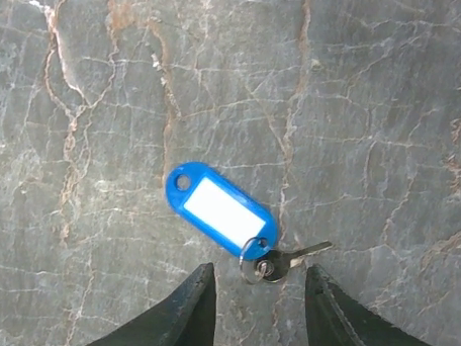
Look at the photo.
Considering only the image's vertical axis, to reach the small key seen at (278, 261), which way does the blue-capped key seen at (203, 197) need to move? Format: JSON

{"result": "down"}

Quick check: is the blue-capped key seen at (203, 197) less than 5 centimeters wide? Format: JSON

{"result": true}

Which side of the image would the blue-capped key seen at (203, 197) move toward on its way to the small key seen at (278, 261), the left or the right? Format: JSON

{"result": "right"}

